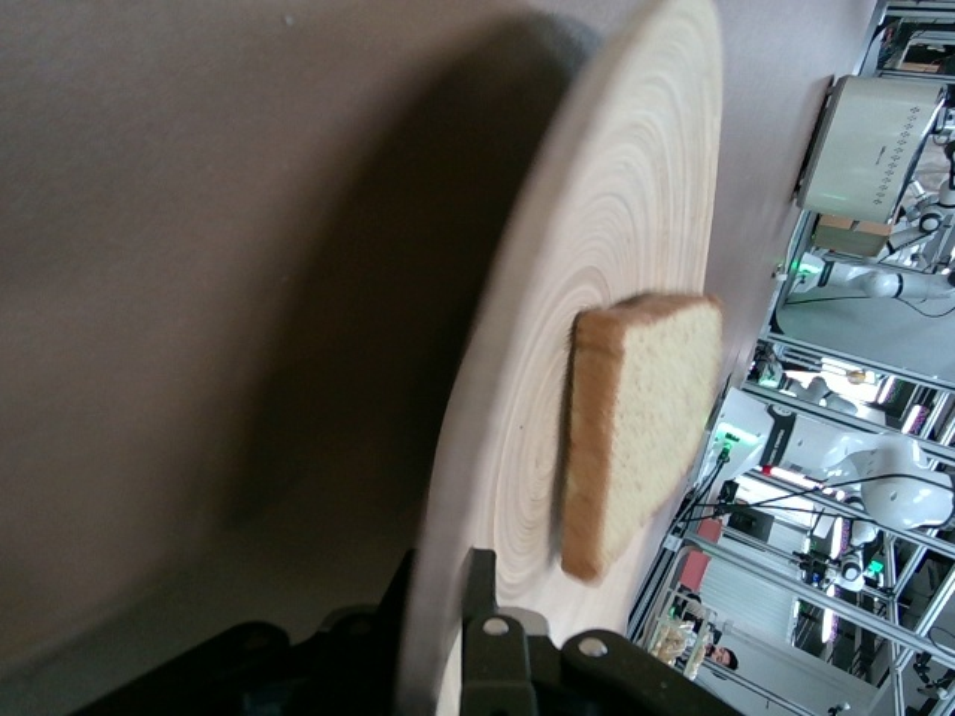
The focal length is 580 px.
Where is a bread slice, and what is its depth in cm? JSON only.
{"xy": [648, 354], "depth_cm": 22.8}
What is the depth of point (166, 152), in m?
0.086
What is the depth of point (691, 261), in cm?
31.1
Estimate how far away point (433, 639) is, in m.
0.109
